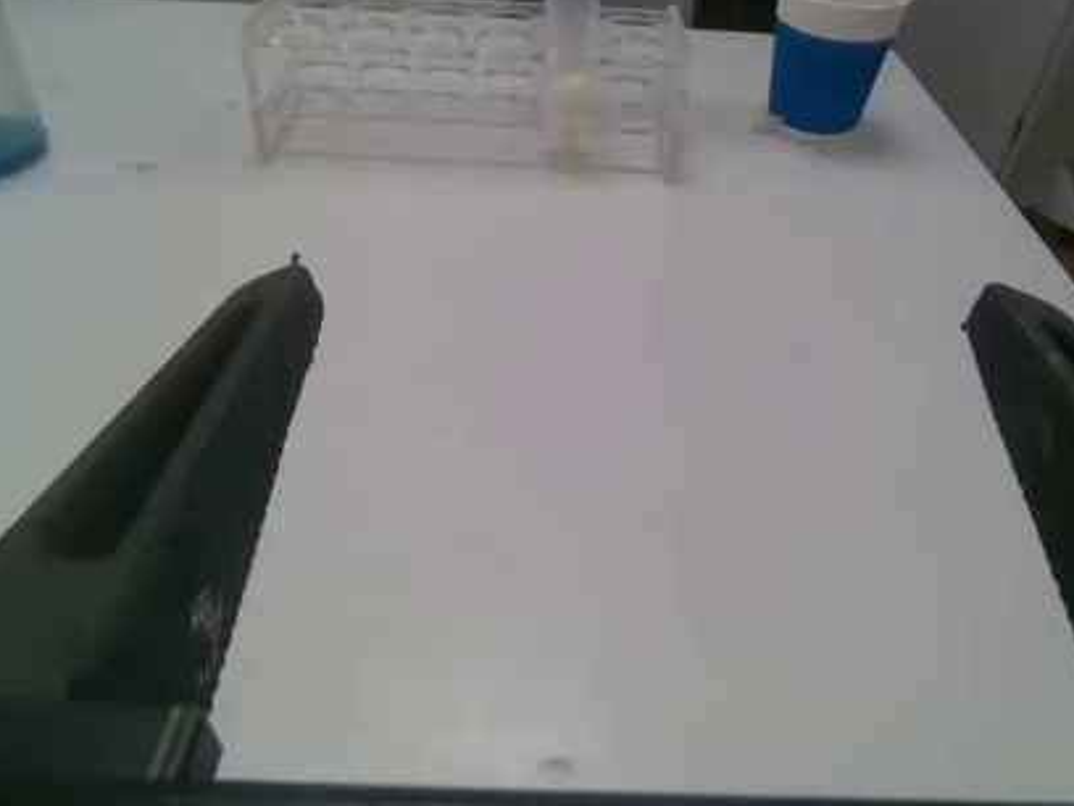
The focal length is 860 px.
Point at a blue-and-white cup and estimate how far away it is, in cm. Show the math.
Position in the image: (846, 1)
Edge pixels: (775, 43), (882, 55)
Size in the image = √((882 - 775)² + (55 - 43)²) = 108 px
Actual size ≈ 6.3 cm
Distance from the camera = focal length × actual size / size in the image = 860 × 6.3 / 108 = 50.2 cm
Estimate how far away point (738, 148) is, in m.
0.524
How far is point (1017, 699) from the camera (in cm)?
26.3
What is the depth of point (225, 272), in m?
0.400
